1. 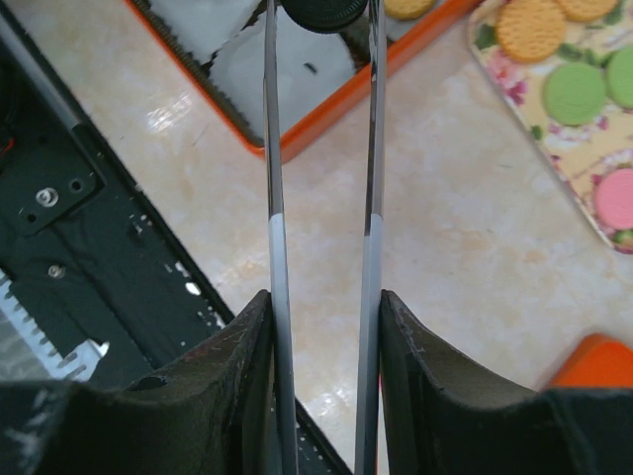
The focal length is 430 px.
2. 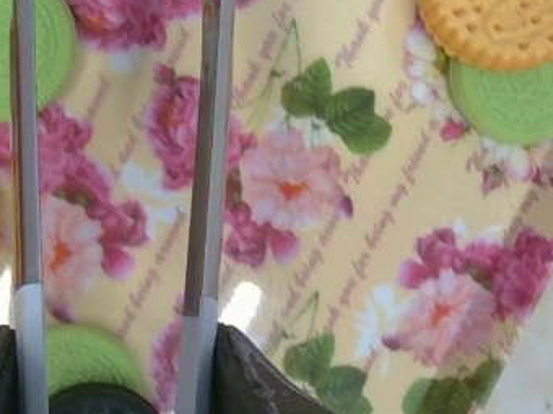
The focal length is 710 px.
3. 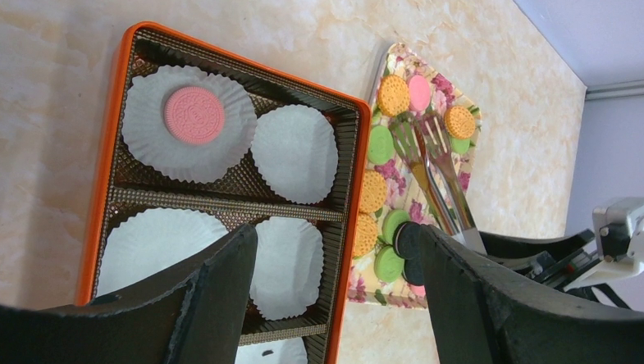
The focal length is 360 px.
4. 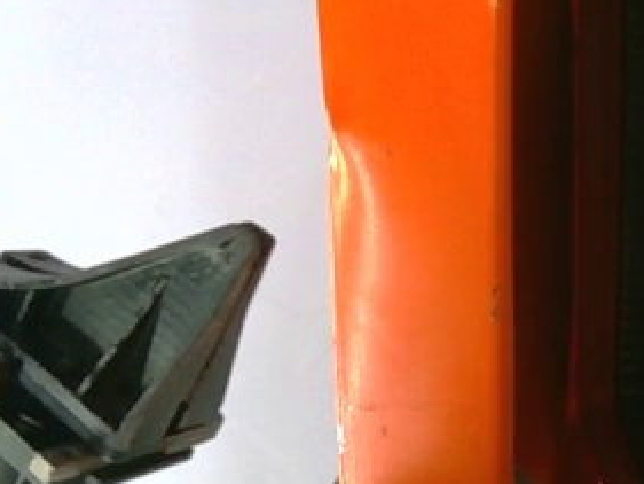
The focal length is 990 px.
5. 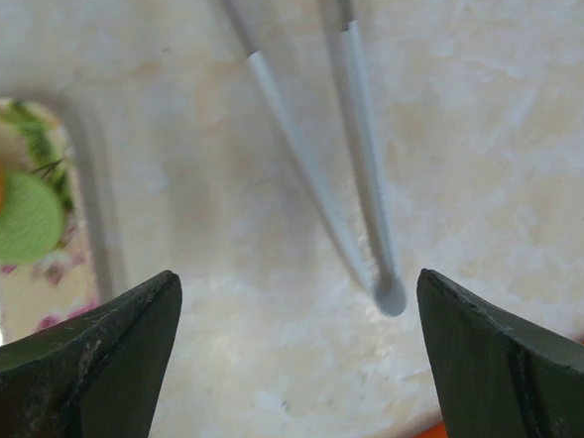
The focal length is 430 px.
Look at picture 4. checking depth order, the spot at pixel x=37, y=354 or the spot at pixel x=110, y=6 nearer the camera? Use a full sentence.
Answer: Looking at the spot at pixel x=37, y=354 and the spot at pixel x=110, y=6, the camera sits closer to the spot at pixel x=37, y=354.
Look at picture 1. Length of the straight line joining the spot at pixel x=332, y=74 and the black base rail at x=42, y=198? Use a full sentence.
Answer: The 3D distance between the spot at pixel x=332, y=74 and the black base rail at x=42, y=198 comes to 8.9 inches.
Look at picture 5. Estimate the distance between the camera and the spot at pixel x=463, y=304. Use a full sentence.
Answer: The camera is separated from the spot at pixel x=463, y=304 by 4.3 inches.
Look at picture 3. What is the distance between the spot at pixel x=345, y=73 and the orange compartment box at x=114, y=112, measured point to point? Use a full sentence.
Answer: From the spot at pixel x=345, y=73 to the orange compartment box at x=114, y=112 it is 9.3 inches.
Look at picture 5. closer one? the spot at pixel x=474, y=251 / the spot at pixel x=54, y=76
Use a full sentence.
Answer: Of the two, the spot at pixel x=474, y=251 and the spot at pixel x=54, y=76, the one nearest the camera is the spot at pixel x=54, y=76.
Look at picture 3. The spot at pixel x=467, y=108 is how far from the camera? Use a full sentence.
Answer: The spot at pixel x=467, y=108 is at a depth of 19.6 inches.
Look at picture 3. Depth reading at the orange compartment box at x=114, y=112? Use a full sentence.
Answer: The camera is separated from the orange compartment box at x=114, y=112 by 8.3 inches.
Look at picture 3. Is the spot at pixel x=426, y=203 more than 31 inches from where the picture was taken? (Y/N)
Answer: N
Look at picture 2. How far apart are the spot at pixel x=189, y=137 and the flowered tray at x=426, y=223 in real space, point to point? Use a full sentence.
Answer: From the spot at pixel x=189, y=137 to the flowered tray at x=426, y=223 it is 3.2 inches.
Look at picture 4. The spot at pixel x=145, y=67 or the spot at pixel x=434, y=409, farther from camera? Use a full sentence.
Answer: Looking at the spot at pixel x=145, y=67 and the spot at pixel x=434, y=409, the one further back is the spot at pixel x=145, y=67.
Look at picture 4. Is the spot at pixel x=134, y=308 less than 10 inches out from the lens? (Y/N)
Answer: N
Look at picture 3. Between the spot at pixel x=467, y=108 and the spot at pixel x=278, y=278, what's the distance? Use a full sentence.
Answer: The spot at pixel x=467, y=108 and the spot at pixel x=278, y=278 are 14.0 inches apart.
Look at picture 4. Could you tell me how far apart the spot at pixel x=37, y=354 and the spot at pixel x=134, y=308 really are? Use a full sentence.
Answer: The spot at pixel x=134, y=308 lies at a distance from the spot at pixel x=37, y=354 of about 1.5 inches.
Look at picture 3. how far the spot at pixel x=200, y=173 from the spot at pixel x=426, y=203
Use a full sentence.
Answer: The real-world distance between the spot at pixel x=200, y=173 and the spot at pixel x=426, y=203 is approximately 11.9 inches.
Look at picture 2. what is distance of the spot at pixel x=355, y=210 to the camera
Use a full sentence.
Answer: The camera's distance to the spot at pixel x=355, y=210 comes out to 9.0 inches.
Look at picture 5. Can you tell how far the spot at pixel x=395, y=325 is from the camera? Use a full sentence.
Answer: From the look of it, the spot at pixel x=395, y=325 is 9.6 inches from the camera.
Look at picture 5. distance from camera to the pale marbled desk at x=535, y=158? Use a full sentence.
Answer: From the look of it, the pale marbled desk at x=535, y=158 is 9.4 inches from the camera.
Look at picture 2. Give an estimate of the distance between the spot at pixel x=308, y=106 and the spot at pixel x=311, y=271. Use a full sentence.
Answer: The 3D distance between the spot at pixel x=308, y=106 and the spot at pixel x=311, y=271 comes to 2.0 inches.
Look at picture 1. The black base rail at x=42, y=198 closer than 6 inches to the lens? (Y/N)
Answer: N
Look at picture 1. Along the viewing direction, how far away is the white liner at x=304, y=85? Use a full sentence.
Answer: The z-distance from the camera to the white liner at x=304, y=85 is 12.2 inches.
